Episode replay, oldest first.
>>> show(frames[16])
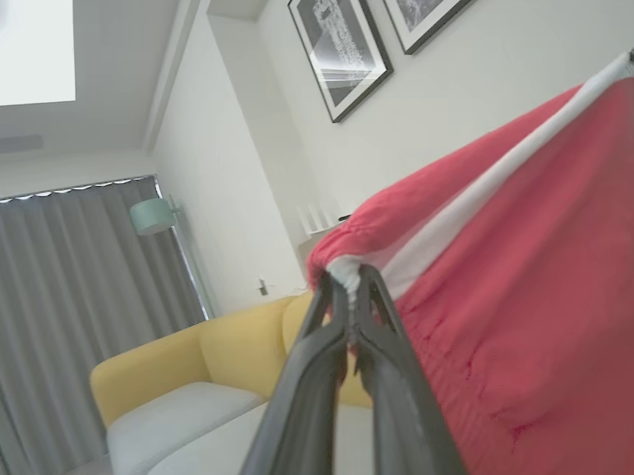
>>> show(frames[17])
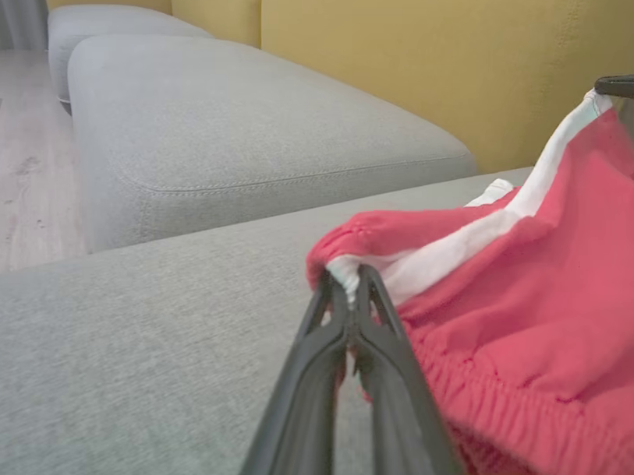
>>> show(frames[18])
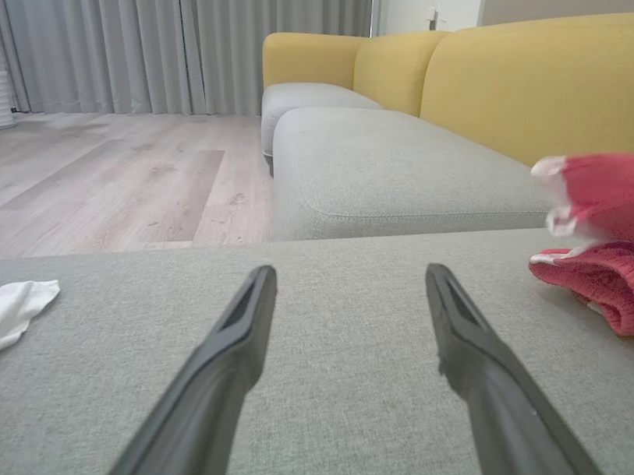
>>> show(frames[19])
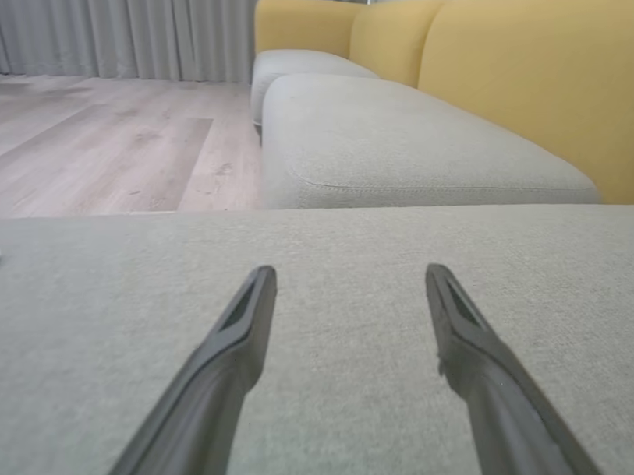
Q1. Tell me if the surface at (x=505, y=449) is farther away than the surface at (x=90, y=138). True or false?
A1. false

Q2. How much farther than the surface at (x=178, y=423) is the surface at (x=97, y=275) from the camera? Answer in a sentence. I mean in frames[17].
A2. The surface at (x=97, y=275) sits 8 cm further back.

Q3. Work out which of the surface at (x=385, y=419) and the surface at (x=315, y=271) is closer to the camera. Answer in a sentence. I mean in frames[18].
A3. The surface at (x=385, y=419) is closer to the camera.

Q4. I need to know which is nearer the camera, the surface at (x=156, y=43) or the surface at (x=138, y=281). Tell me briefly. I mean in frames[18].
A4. The surface at (x=138, y=281), I think.

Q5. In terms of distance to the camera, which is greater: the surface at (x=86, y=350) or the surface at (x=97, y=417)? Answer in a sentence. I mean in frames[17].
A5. The surface at (x=86, y=350) is more distant.

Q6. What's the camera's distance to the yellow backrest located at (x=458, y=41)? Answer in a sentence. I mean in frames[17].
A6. It's 68 cm away.

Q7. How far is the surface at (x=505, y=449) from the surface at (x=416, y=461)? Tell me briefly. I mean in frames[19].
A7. Best guess: 10 cm.

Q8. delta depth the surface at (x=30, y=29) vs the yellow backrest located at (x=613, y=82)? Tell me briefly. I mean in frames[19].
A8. 234 cm, approximately.

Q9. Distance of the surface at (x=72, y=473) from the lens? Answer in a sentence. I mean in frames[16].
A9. I'd say 261 cm.

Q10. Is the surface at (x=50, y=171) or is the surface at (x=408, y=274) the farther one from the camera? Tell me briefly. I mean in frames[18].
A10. Probably the surface at (x=50, y=171).

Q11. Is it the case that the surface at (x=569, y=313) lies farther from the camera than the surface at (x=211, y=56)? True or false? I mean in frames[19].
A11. false

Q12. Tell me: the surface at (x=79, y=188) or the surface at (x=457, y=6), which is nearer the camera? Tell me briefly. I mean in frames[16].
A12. The surface at (x=457, y=6), it seems.

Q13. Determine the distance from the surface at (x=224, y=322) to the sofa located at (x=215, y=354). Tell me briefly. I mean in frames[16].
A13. roughly 24 cm

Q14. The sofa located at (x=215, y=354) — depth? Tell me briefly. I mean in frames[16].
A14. Roughly 222 cm from the viewpoint.

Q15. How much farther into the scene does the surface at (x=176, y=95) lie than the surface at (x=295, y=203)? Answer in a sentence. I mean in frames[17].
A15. It's 14 cm farther away.

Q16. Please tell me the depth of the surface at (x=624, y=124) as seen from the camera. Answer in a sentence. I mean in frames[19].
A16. The depth is 62 cm.

